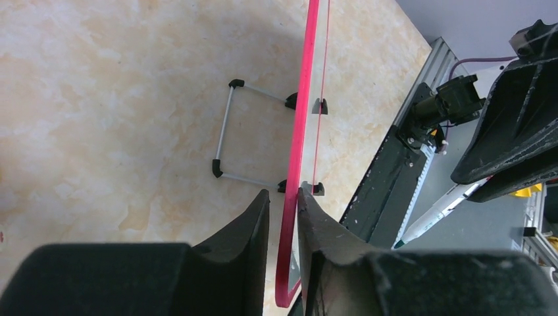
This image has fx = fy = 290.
[request] In gripper-forward terms, how far away is the marker from the tips? Tell me briefly.
[reply] About 1.2 centimetres.
[request] How far left or right should I steer the arm to line up with the marker? Tell me briefly.
[reply] Approximately 10.5 centimetres right.
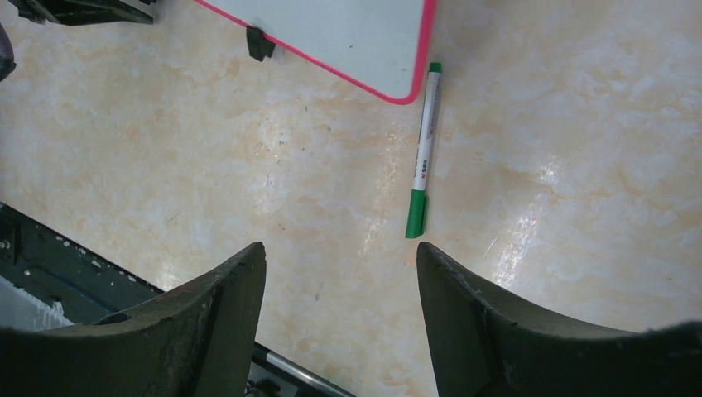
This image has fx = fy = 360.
[request] In gripper-forward terms, how far away is the green cap near (x=417, y=198) from the tips? Tell me briefly.
[reply] About 11.0 centimetres.
[request] How far left or right should I steer the arm to line up with the green cap near (x=417, y=198)? Tell me briefly.
[reply] Approximately 5.8 centimetres right.
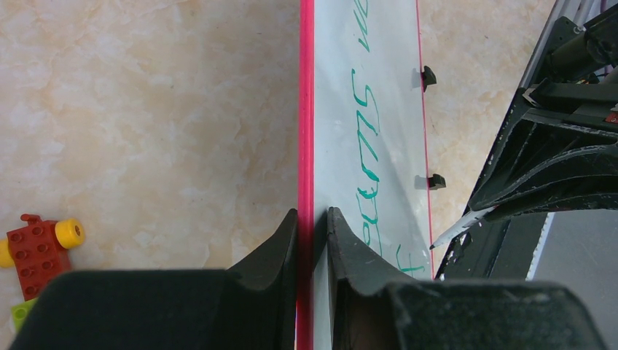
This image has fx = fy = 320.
[request] In gripper-forward terms, how far away is the whiteboard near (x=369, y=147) from the tips? Tell me briefly.
[reply] About 6.8 centimetres.
[request] How far left or right should I steer the arm to line up with the whiteboard? Tell me briefly.
[reply] Approximately 3.7 centimetres right.
